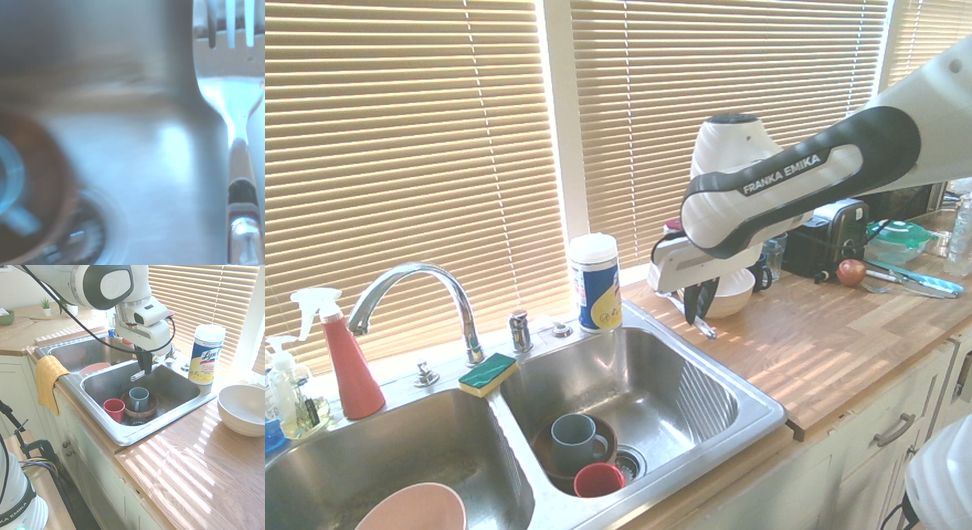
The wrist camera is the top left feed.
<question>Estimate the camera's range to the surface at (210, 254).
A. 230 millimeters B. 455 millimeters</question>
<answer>B</answer>
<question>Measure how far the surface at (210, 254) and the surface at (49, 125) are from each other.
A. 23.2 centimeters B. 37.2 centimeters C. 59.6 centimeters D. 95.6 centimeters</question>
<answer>A</answer>
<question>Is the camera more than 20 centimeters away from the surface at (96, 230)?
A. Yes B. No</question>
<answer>A</answer>
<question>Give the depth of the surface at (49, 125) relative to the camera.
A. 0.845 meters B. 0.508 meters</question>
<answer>B</answer>
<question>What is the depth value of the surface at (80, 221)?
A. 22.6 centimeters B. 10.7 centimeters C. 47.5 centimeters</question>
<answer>C</answer>
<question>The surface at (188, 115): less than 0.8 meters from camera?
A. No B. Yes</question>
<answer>B</answer>
